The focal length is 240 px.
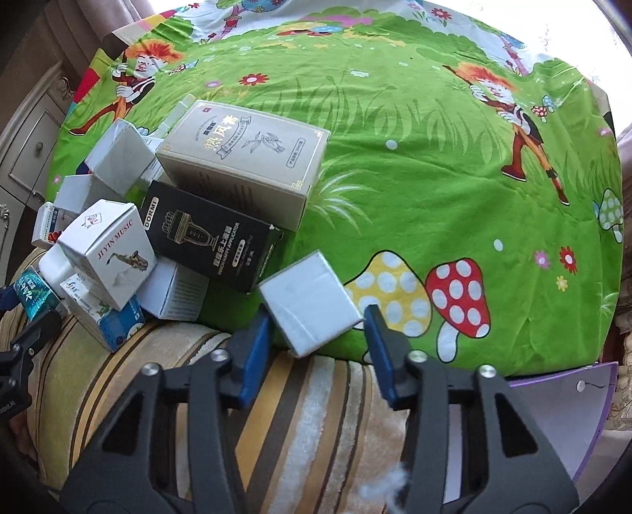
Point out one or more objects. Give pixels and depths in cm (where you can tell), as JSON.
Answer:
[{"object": "small white box", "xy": [312, 303], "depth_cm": 10.6}, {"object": "beige carton", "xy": [247, 158], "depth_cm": 11.9}, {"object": "black DORMI carton", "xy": [209, 235], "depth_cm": 11.7}, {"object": "JI YIN MUSIC cube", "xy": [109, 253]}]

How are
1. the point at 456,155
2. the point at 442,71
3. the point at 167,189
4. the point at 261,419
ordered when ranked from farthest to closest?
1. the point at 442,71
2. the point at 456,155
3. the point at 167,189
4. the point at 261,419

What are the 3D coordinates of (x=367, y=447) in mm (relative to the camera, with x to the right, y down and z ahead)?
(24, 104, 91)

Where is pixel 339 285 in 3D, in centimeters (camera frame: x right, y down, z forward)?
(0.9, 1.8, 10.9)

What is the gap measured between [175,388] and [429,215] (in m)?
0.181

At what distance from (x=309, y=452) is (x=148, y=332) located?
0.118 m

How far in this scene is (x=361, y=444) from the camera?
3.59 inches

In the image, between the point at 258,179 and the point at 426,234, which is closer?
the point at 258,179

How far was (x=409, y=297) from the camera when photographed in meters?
0.148

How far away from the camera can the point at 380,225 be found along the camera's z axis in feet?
0.542

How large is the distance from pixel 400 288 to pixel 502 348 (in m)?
0.096

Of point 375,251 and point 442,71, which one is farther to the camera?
point 442,71

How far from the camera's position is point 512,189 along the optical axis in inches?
6.72

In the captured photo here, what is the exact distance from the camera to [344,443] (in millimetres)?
89

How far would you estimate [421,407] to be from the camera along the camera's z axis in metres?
0.053

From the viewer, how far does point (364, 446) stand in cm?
9.1

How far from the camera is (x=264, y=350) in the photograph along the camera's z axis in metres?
0.095

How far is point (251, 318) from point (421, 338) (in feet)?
0.364
